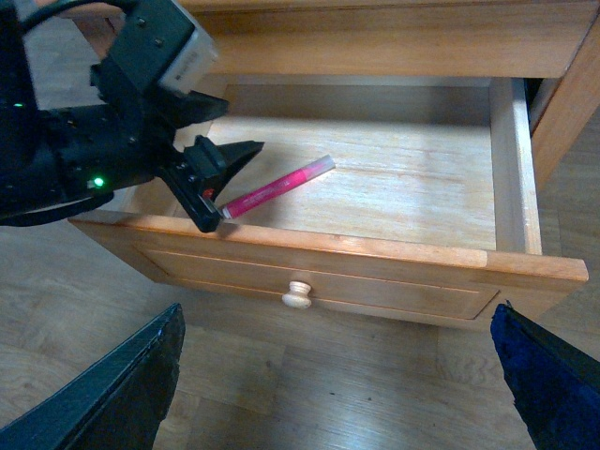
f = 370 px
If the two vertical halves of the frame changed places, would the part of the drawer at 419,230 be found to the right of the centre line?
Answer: No.
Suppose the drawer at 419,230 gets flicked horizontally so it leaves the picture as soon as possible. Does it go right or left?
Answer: Right.
